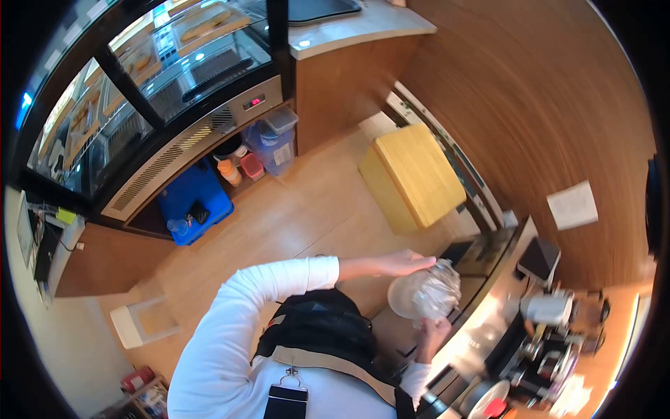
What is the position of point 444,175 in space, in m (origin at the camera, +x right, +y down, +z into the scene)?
(0.620, -0.184, 1.089)

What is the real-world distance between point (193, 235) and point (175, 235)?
113 millimetres

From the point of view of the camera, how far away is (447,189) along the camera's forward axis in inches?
42.57

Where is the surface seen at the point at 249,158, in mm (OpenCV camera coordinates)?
(-473, -274, 1106)

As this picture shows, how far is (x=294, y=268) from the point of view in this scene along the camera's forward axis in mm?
340

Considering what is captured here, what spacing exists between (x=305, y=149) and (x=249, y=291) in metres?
1.02

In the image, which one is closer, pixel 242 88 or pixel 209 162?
pixel 242 88

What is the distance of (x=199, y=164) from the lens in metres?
1.01

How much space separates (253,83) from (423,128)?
100.1 centimetres

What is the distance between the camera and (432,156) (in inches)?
43.31

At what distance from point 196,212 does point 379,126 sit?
4.438 feet

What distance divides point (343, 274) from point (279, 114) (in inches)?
28.51

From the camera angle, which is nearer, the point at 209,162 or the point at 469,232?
the point at 209,162

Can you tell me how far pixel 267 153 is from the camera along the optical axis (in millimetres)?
928

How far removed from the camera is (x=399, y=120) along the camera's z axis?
135.8cm

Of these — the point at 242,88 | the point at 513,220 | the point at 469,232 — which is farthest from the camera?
the point at 469,232

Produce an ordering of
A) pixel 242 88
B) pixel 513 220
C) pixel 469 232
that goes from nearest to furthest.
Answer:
1. pixel 242 88
2. pixel 513 220
3. pixel 469 232

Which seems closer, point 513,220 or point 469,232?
point 513,220

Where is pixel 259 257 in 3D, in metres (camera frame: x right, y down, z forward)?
(-0.474, 0.311, 1.277)

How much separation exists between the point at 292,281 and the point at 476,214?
140.7 centimetres

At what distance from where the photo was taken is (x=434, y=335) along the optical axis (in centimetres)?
35.7

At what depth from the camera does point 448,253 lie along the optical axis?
5.928 feet

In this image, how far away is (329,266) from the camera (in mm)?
351
